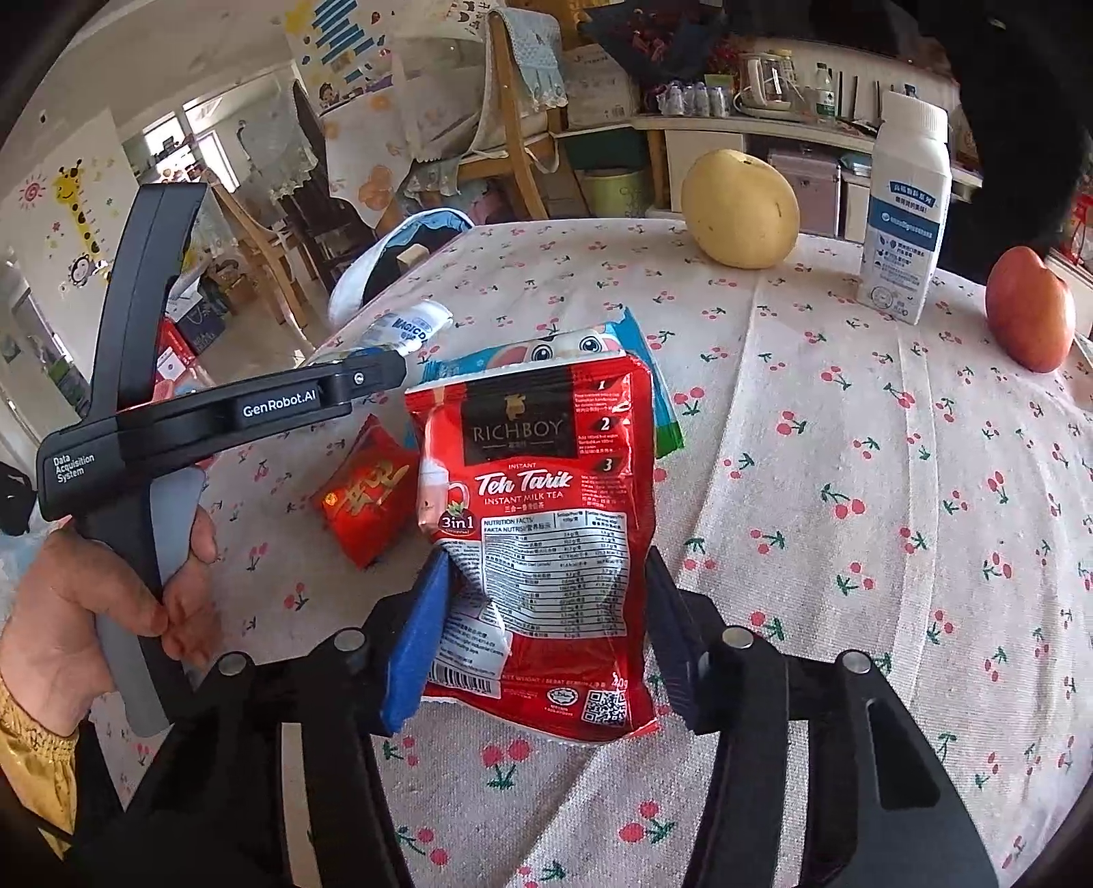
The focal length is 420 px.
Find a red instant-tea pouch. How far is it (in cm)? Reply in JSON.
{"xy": [540, 479], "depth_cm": 12.2}
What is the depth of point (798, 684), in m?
0.062
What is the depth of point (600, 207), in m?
1.331
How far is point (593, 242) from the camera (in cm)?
30.3
